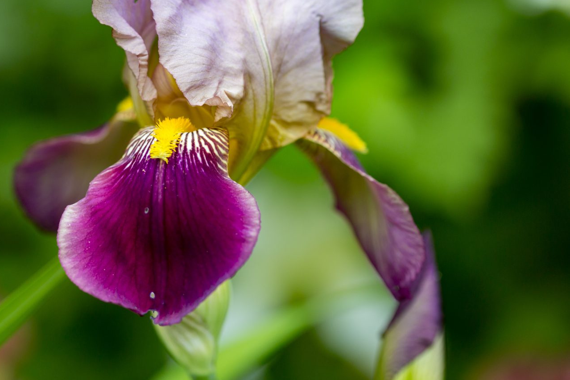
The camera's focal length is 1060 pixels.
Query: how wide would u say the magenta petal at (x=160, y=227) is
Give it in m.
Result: 0.045
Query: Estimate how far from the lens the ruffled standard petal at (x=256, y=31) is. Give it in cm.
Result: 27.6
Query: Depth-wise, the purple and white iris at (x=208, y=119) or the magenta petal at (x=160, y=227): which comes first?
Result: magenta petal
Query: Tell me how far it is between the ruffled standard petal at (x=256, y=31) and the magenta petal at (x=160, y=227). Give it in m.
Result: 0.059
